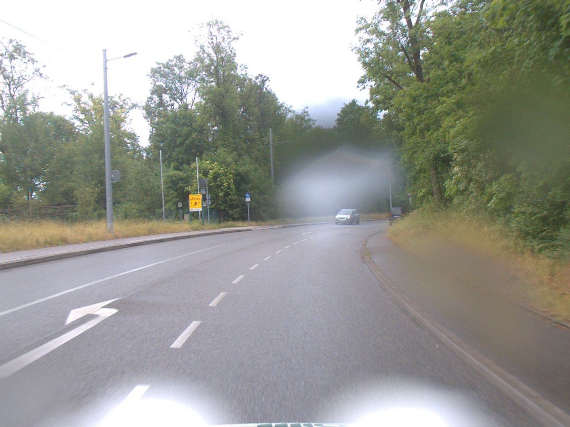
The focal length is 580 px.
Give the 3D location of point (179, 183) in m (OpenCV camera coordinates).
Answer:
(-10.02, -2.72, 54.46)

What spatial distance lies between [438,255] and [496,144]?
2.86m

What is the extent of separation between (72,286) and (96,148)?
2941 centimetres

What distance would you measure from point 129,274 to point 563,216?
30.6 ft

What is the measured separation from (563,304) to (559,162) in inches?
134

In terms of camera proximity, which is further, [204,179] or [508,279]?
[204,179]

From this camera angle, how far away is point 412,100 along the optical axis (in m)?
19.9

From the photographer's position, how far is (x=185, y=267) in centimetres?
1523

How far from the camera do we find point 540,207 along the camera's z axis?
11201mm

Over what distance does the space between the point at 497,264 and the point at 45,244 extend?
697 inches

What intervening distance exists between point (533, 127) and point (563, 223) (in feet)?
6.20

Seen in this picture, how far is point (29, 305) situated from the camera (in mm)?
8912

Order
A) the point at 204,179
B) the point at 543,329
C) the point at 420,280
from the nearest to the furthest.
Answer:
the point at 543,329, the point at 420,280, the point at 204,179

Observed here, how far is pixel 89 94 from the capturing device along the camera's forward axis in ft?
259

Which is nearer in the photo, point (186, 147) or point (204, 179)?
point (204, 179)

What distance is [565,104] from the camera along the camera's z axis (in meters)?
10.1

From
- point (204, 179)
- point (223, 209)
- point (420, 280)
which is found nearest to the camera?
point (420, 280)

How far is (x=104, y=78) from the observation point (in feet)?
95.8

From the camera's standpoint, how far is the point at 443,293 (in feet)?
32.3

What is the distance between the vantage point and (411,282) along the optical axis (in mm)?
11623

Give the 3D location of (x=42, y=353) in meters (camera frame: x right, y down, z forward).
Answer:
(-2.55, 1.40, 6.01)

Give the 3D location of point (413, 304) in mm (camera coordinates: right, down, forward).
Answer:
(2002, 1349, 9006)

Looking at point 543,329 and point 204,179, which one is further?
point 204,179
